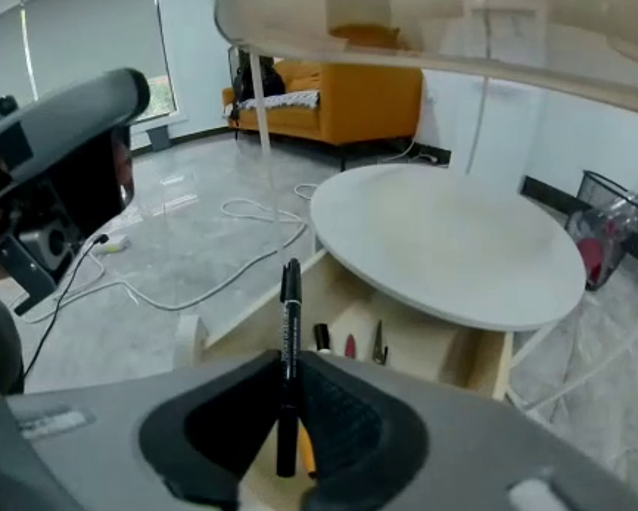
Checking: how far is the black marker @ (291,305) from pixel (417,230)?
around 9.0 in
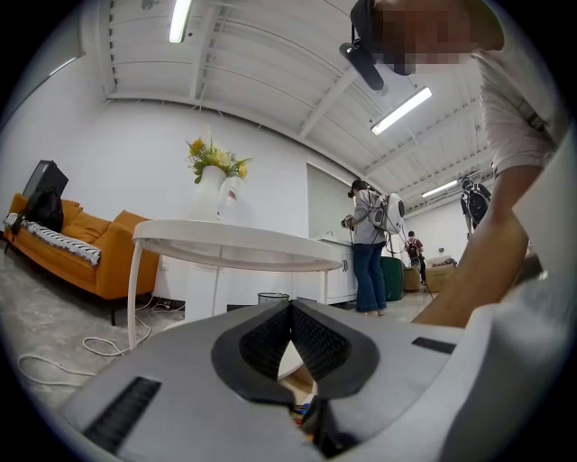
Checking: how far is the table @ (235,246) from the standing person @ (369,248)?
around 57.7 in
